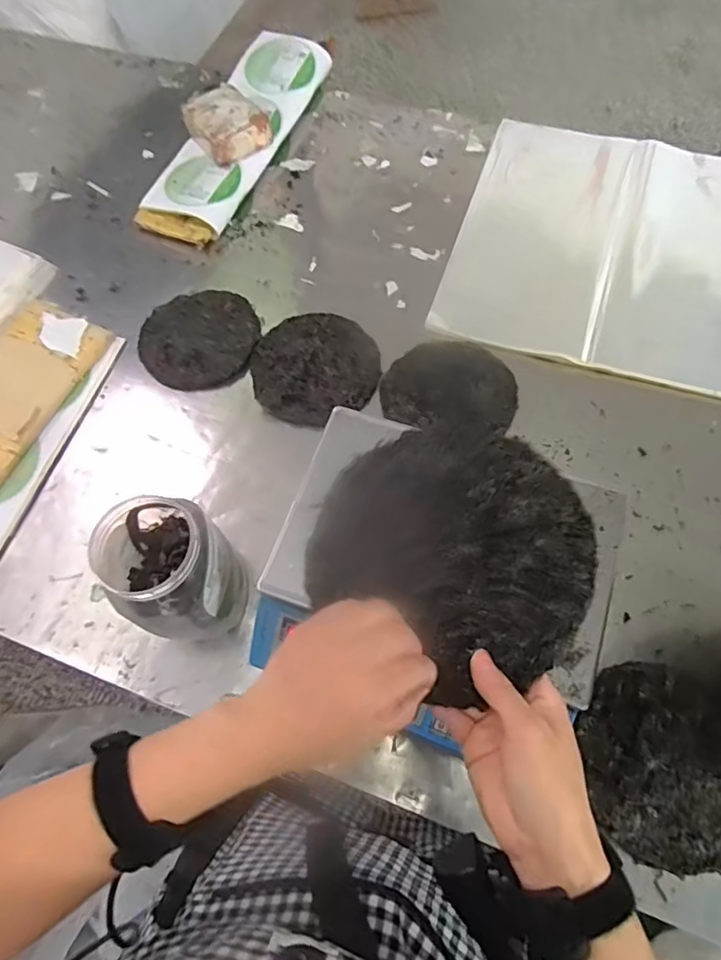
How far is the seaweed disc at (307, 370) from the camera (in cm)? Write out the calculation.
Endpoints: (249, 370), (381, 370)
True size ≈ 20.6 cm
Size in pixels = 381 − 249 = 132 px
Focal length ≈ 570 px
Depth = focal length × true size ÷ size in pixels = 570 × 20.6 ÷ 132 = 89.0 cm
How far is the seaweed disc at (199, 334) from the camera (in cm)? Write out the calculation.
Endpoints: (137, 338), (260, 338)
True size ≈ 19.8 cm
Size in pixels = 260 − 137 = 123 px
Depth = focal length × true size ÷ size in pixels = 570 × 19.8 ÷ 123 = 91.8 cm
